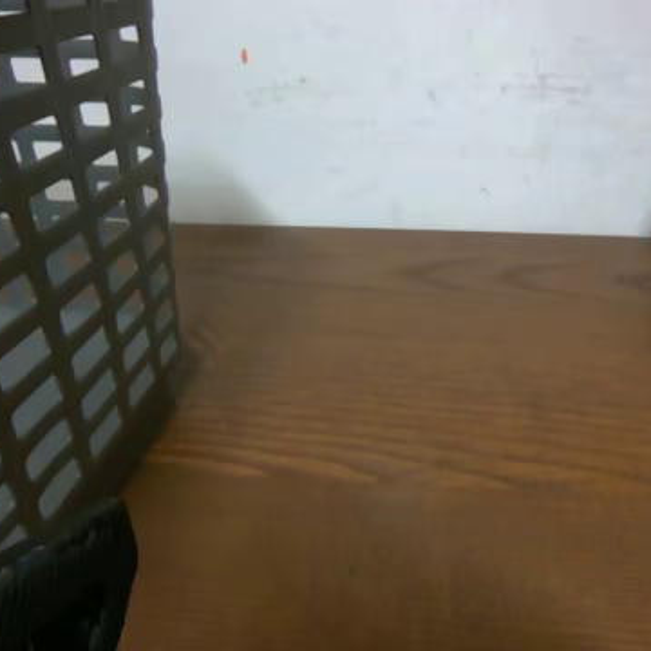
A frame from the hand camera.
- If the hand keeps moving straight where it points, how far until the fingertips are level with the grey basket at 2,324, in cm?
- That'd be 11.8 cm.
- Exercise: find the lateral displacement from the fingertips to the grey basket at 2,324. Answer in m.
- Roughly 0.148 m to the left for the grey basket at 2,324.
